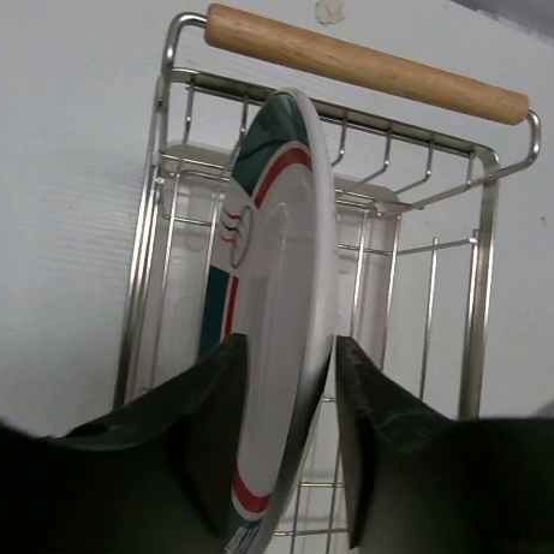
Camera-wise, the white plate at (x=272, y=287) or the rack at (x=186, y=174), which is closer?
1) the rack
2) the white plate
Answer: 2)
Ignore everything else; how wide is the wooden handle at (x=234, y=30)?
Answer: 14 millimeters
